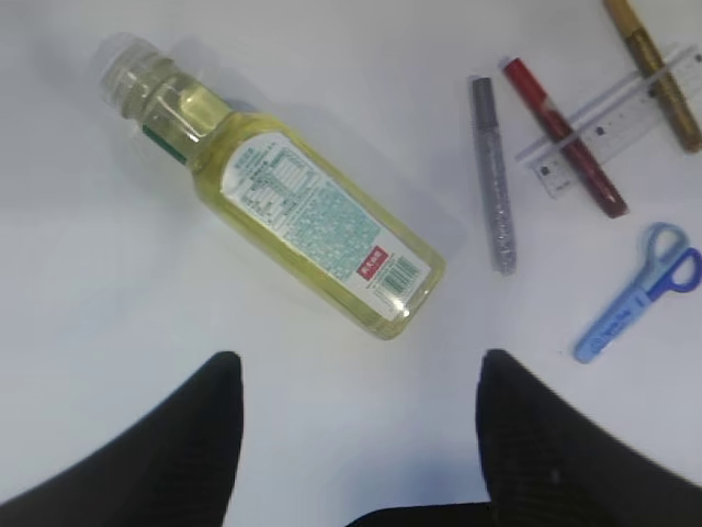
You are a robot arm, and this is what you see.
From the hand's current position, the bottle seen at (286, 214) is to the left.
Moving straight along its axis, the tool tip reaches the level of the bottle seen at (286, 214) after 16 cm.
